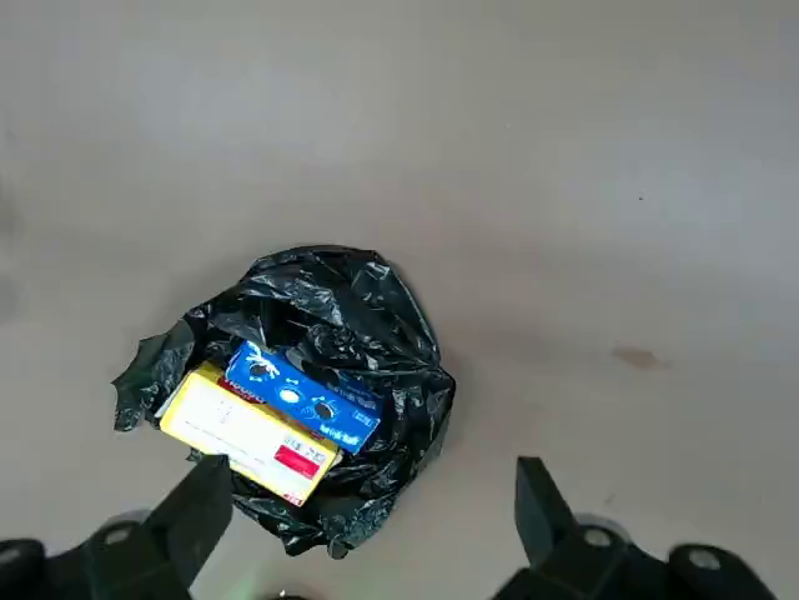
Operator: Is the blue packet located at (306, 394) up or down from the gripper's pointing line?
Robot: down
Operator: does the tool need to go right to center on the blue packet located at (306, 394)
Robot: no
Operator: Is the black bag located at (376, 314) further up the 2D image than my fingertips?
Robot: yes
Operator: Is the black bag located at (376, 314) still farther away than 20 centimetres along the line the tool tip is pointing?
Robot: yes
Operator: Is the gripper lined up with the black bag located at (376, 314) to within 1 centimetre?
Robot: no
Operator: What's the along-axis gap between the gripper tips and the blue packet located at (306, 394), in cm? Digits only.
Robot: 37.9
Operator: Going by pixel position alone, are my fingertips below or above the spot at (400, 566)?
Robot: above
